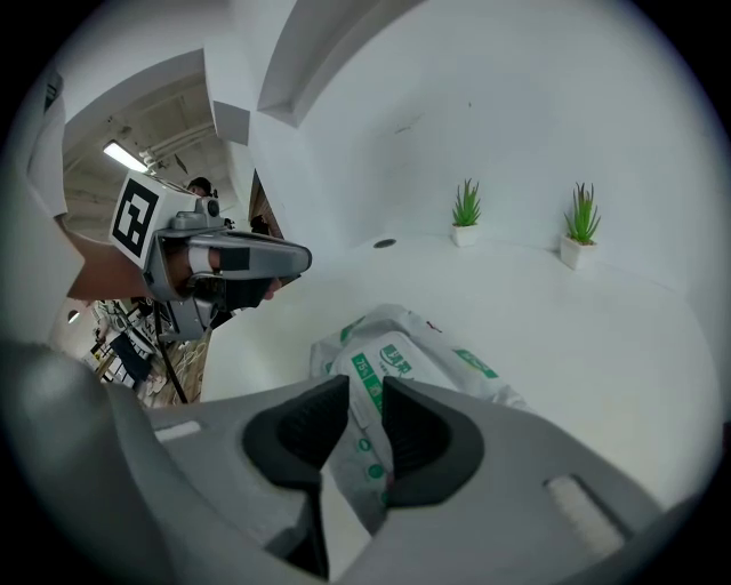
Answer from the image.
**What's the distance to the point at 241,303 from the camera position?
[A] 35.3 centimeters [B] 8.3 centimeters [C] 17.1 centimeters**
C

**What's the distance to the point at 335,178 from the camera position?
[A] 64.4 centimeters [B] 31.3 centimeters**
A

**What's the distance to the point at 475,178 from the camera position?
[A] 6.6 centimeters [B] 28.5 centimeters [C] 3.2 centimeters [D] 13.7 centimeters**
B

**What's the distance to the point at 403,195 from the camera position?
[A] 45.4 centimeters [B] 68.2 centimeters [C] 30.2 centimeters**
A

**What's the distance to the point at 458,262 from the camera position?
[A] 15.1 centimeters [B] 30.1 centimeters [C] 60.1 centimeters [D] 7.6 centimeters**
B

